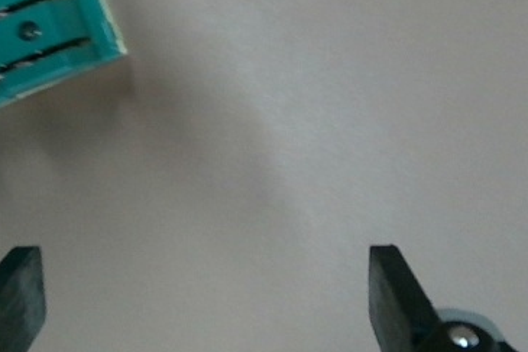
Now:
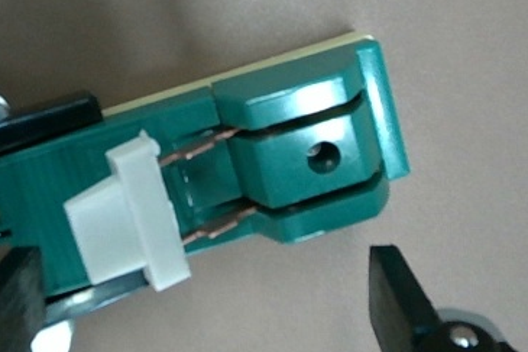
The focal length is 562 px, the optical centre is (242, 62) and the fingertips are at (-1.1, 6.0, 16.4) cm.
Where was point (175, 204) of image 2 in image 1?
out of view
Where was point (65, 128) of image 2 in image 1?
out of view
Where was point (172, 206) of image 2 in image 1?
out of view
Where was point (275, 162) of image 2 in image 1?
out of view
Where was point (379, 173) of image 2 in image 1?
[76, 42]
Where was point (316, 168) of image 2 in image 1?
[23, 38]
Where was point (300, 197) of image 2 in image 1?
[16, 57]
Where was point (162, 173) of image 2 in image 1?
out of view
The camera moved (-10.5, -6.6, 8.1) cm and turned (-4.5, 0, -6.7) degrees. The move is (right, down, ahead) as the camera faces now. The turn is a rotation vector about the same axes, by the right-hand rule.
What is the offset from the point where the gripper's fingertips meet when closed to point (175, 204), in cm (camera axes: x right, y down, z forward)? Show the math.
Same point in image 1: out of view, so can't triangulate
Depth by eye ~ 15.6 cm
Right of the camera = (x - centre x) * depth / focal length = (175 - 242) * 15.6 / 562 = -1.9 cm
Down from the camera = (y - centre y) * depth / focal length = (204 - 62) * 15.6 / 562 = 3.9 cm
Offset = (right, down, depth) - fingertips = (-1.9, 3.9, 15.6) - (-1.1, 6.0, 16.4) = (-0.8, -2.1, -0.8) cm
Between the fingers? no
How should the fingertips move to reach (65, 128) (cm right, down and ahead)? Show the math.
Same point in image 1: out of view, so can't triangulate
Depth by eye ~ 16.0 cm
Right of the camera = (x - centre x) * depth / focal length = (65 - 242) * 16.0 / 562 = -5.0 cm
Down from the camera = (y - centre y) * depth / focal length = (128 - 62) * 16.0 / 562 = 1.9 cm
Offset = (right, down, depth) - fingertips = (-5.0, 1.9, 16.0) - (-1.1, 6.0, 16.4) = (-3.9, -4.1, -0.4) cm
Between the fingers? no
